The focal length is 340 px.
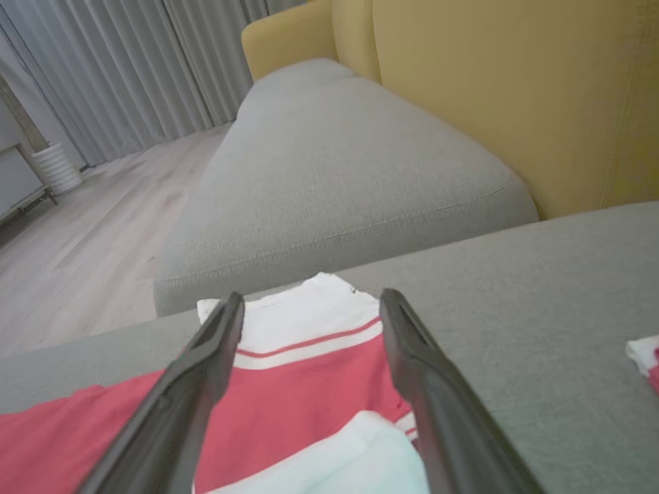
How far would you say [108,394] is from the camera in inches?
8.37

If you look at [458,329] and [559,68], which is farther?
[559,68]

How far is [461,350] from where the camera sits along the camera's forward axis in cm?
19.9

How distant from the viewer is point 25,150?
7.569 feet

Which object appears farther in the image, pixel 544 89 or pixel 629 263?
pixel 544 89

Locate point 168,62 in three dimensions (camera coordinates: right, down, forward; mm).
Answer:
(-1452, -1668, 3061)

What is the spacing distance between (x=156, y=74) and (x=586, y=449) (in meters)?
3.777

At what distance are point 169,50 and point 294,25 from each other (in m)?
1.434

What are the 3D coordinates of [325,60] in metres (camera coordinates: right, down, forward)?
(-0.027, -1.111, 2.098)

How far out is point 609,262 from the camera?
245 mm

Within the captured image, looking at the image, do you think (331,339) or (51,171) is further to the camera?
(51,171)

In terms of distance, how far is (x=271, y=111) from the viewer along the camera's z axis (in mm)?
1093

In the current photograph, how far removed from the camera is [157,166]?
2598mm

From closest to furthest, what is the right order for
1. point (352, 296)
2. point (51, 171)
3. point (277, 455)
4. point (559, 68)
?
point (277, 455) < point (352, 296) < point (559, 68) < point (51, 171)

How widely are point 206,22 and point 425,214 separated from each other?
11.050 ft

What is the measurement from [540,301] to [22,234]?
112.21 inches

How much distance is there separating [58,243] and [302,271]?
1.947 metres

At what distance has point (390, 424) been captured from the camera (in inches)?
6.21

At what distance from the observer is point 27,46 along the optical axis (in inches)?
110.78

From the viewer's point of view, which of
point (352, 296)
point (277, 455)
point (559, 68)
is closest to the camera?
point (277, 455)

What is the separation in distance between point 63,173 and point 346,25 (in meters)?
2.517

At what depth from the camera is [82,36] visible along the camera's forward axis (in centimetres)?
286.4

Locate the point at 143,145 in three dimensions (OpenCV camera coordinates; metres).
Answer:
(-1.878, -1.025, 3.372)
